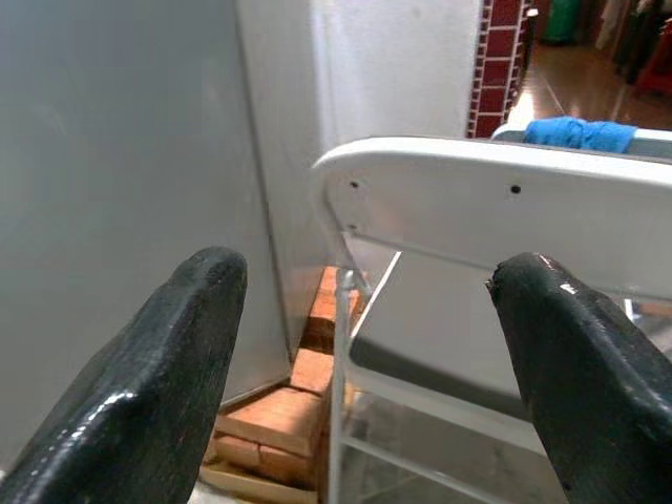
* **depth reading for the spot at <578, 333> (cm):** 6.9
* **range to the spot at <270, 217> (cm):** 59.2
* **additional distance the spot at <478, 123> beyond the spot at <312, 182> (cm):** 38.6
